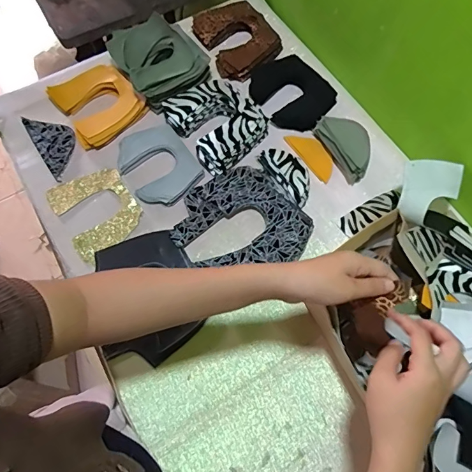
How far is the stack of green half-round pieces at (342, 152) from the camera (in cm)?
69.8
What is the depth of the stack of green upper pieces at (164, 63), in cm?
76.1
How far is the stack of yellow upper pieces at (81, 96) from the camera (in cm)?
74.6
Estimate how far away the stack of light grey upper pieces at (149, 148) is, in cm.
69.9
